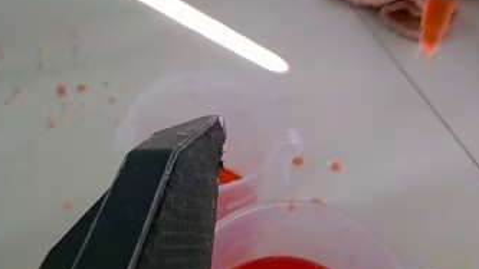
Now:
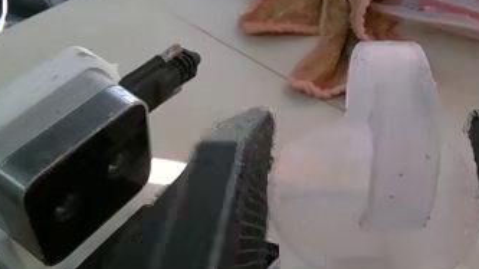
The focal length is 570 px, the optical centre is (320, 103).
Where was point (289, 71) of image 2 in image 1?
out of view
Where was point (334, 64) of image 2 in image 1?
out of view
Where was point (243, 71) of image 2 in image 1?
out of view
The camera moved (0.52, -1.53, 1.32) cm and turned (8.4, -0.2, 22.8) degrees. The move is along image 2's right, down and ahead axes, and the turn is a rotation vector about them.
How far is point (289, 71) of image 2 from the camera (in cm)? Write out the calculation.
Match in image 1: out of view, so can't triangulate
Depth by eye: about 54.2 cm
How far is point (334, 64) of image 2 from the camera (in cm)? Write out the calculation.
Match in image 1: out of view, so can't triangulate
Depth by eye: about 52.3 cm
